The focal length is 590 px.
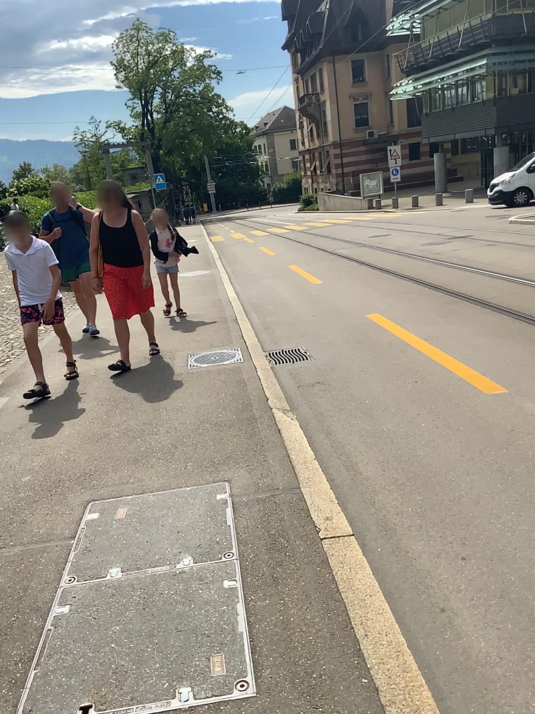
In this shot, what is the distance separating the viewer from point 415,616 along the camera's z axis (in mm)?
2137

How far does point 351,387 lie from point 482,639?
2600 millimetres

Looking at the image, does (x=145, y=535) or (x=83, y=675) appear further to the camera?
(x=145, y=535)

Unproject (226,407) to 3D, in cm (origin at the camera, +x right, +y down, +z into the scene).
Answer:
(-29, 41, 420)

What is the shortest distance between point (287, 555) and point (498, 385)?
245 cm

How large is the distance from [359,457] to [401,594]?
121cm

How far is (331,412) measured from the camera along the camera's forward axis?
4.08 meters

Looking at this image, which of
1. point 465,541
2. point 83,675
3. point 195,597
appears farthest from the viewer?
point 465,541

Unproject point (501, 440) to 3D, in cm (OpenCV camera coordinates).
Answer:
(134, 52, 337)

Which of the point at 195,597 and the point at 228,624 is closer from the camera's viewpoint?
the point at 228,624

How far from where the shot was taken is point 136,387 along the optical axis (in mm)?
4762

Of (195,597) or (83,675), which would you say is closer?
(83,675)

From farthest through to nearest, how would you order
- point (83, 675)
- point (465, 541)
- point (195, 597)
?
point (465, 541)
point (195, 597)
point (83, 675)

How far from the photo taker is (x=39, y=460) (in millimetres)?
3555

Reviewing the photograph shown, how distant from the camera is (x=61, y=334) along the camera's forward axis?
459 cm

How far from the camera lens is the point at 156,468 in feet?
11.0

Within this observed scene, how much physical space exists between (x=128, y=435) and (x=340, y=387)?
163cm

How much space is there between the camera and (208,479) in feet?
10.4

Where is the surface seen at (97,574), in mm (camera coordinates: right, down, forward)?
(-693, 925, 2432)

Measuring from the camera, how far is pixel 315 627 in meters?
2.02

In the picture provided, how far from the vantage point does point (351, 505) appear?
2922 mm

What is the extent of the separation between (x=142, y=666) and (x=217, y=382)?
9.68 ft

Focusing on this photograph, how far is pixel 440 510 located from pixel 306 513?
630 mm
